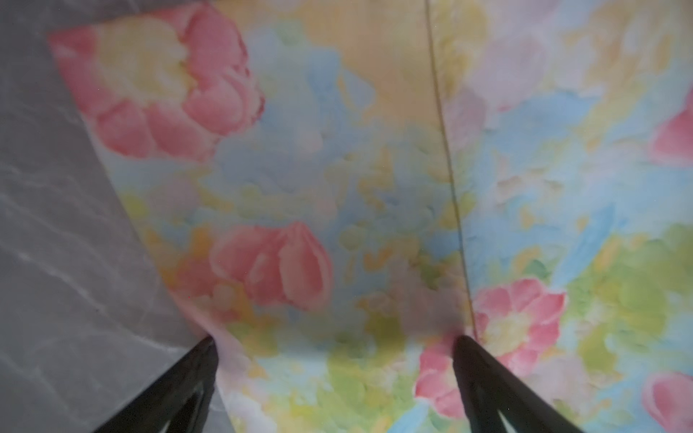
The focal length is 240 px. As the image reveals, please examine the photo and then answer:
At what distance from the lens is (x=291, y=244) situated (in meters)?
0.09

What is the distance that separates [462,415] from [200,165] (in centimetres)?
14.5

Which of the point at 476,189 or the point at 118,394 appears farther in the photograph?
the point at 118,394

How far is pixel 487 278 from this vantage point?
92 mm

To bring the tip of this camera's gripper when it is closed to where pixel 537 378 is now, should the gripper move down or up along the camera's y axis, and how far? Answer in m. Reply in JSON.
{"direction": "down", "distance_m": 0.018}

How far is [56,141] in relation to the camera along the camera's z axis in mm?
76

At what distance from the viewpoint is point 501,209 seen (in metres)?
0.08

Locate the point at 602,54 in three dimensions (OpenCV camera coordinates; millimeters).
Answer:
(76, -43, 70)

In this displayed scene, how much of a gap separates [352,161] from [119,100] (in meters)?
0.07

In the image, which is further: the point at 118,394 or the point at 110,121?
the point at 118,394

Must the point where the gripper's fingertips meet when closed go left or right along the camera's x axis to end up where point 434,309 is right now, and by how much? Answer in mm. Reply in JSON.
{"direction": "right", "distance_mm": 37}

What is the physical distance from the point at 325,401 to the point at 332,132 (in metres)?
0.10

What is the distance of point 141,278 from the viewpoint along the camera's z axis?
0.09 m

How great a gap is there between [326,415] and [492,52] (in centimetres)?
14.0

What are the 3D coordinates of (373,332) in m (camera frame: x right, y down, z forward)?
(0.013, 0.045, 0.097)

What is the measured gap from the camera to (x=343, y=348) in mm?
98

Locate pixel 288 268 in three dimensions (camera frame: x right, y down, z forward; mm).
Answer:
(-19, 19, 89)

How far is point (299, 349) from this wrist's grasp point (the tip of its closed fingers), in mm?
17

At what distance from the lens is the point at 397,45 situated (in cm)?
6.9

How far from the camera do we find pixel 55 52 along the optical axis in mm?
69

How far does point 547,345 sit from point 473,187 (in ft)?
0.25

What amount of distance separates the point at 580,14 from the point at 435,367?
4.76 inches

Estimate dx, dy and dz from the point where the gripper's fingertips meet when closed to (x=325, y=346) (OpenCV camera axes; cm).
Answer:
(-0.6, 0.0, 0.3)

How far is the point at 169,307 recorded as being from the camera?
3.67 inches

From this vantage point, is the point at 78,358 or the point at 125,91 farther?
the point at 78,358
